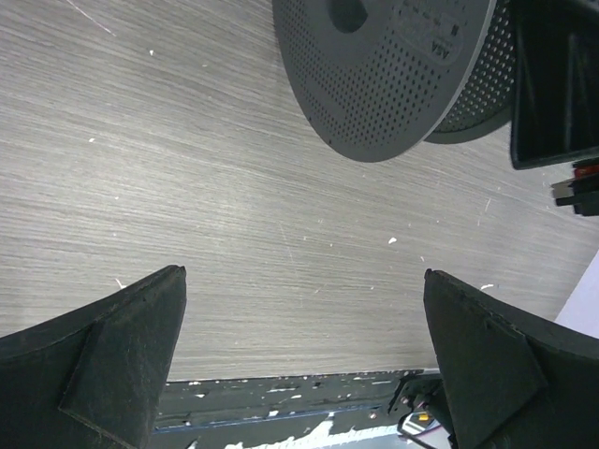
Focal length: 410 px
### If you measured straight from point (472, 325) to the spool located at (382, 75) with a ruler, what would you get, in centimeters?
14.6cm.

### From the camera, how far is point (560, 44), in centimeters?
15.7cm.

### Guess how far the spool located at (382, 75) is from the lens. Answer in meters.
0.207m.

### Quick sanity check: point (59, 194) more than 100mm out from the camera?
Yes.

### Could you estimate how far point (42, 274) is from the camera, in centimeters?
30.6cm.

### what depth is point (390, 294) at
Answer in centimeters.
50.1cm.

